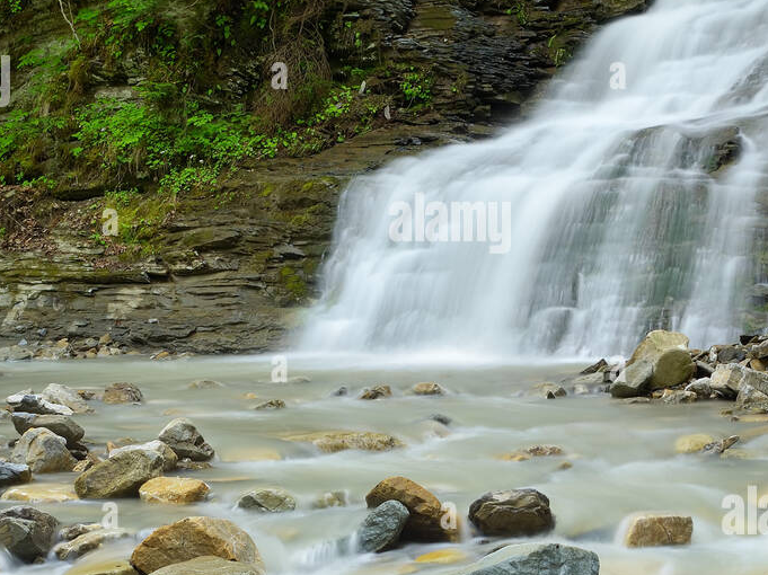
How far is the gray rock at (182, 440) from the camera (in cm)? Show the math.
Endpoints: (168, 423), (208, 461)
Physical size ≈ 31.5 cm
Size in the image = √((208 − 168)² + (461 − 423)²) = 55 px
Focal length ≈ 990 px
Distance = focal length × physical size / size in the image = 990 × 31.5 / 55 = 567.0 cm
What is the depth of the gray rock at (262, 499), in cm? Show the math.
Endpoints: (236, 502), (296, 500)
Physical size ≈ 28.5 cm
Size in the image = √((296 − 236)² + (502 − 500)²) = 60 px
Distance = focal length × physical size / size in the image = 990 × 28.5 / 60 = 470.2 cm
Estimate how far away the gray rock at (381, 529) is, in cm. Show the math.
Endpoints: (401, 502), (356, 550)
Physical size ≈ 27.9 cm
Size in the image = √((401 − 356)² + (550 − 502)²) = 66 px
Distance = focal length × physical size / size in the image = 990 × 27.9 / 66 = 418.5 cm
